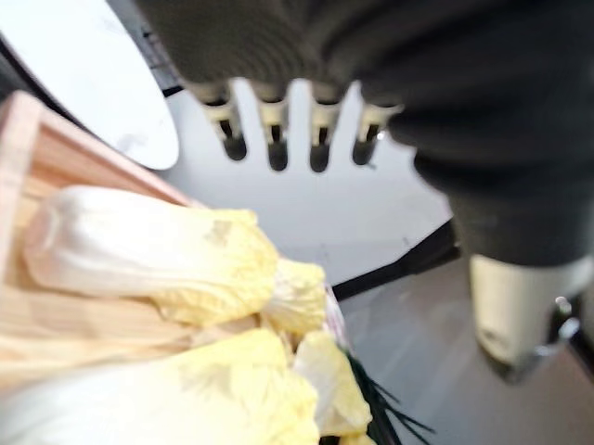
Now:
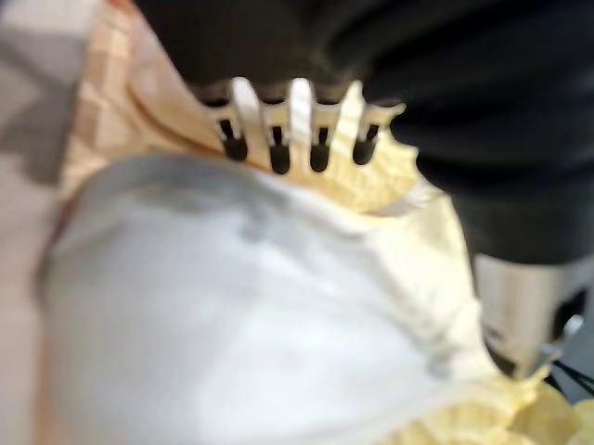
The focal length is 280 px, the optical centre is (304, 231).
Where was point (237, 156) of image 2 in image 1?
on the gripper
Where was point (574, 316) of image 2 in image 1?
on the gripper
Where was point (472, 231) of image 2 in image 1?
on the gripper
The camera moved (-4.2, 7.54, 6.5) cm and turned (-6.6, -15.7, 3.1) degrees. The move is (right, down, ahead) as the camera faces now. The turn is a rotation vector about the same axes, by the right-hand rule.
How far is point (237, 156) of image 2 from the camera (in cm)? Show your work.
Match in image 1: it moves with the camera, so can't triangulate
Depth by eye ≈ 15.5 cm
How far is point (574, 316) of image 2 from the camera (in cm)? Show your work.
Match in image 1: it moves with the camera, so can't triangulate
Depth by eye ≈ 6.0 cm
